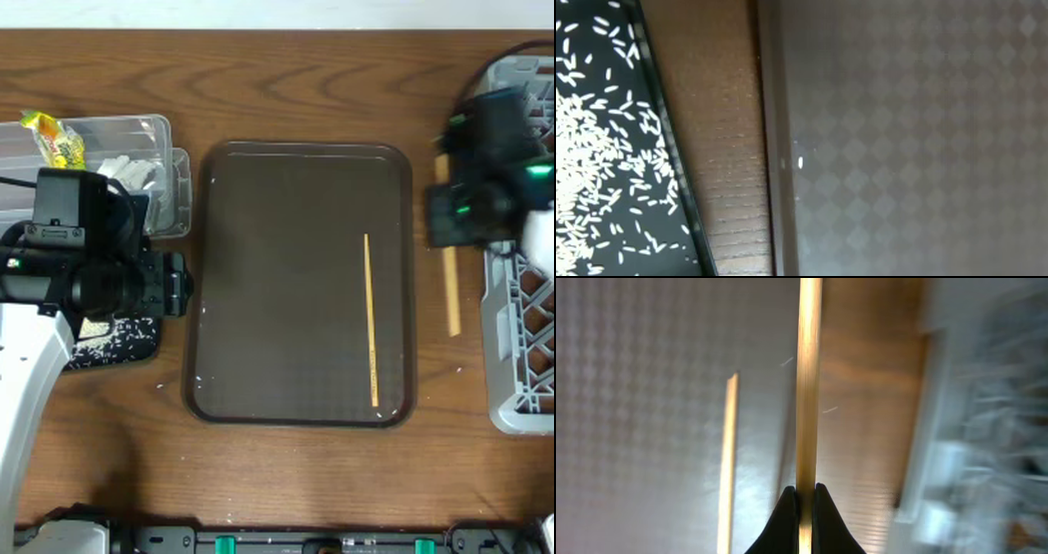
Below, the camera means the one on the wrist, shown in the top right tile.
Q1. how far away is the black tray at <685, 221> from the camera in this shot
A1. about 22.3 cm

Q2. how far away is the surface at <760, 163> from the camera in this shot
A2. about 23.3 cm

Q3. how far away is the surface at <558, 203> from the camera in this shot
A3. about 20.9 cm

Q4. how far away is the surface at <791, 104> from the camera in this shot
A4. about 23.4 cm

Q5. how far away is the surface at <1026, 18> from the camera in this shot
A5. about 26.6 cm

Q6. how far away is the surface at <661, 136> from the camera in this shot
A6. about 21.8 cm

